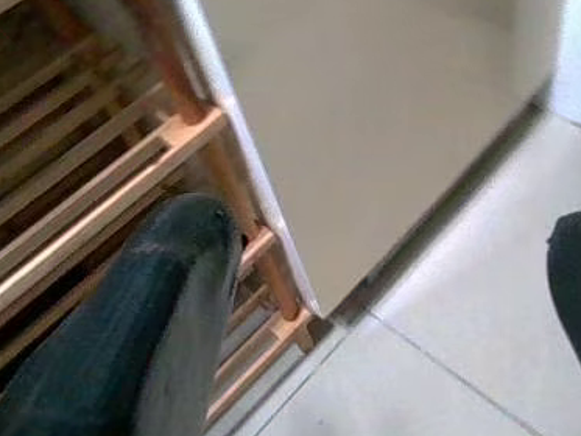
**Could you figure out which of the point at (61, 340) and the point at (164, 10) is farther away?
1: the point at (61, 340)
2: the point at (164, 10)**
2: the point at (164, 10)

**The point at (92, 154) — depth?
1: 13.5 centimeters
2: 35.0 centimeters
3: 56.4 centimeters
4: 21.8 centimeters**
3: 56.4 centimeters

**Which sits closer to the camera, the point at (569, 170) or the point at (39, 103), in this frame?
1: the point at (569, 170)
2: the point at (39, 103)**
2: the point at (39, 103)

**Is the point at (455, 249) out past 41 centimeters from the camera?
1: No
2: Yes**
2: Yes

**Estimate how far the point at (164, 10) lies from the point at (61, 340) in the physical scene.
1: 23.4 centimeters
2: 41.7 centimeters**
2: 41.7 centimeters

**How far does the point at (239, 393) lie from the point of view of this shot?
1: 134.1 centimeters
2: 85.5 centimeters**
2: 85.5 centimeters

**Kindly provide the distance between the point at (455, 249) and the point at (92, 154).
1: 210.7 centimeters
2: 413.4 centimeters
3: 54.7 centimeters
4: 107.3 centimeters**
3: 54.7 centimeters

**Distance of the point at (39, 103) relative to the point at (239, 393)?
1: 44.9 centimeters
2: 348.0 centimeters
3: 175.9 centimeters
4: 88.9 centimeters**
1: 44.9 centimeters

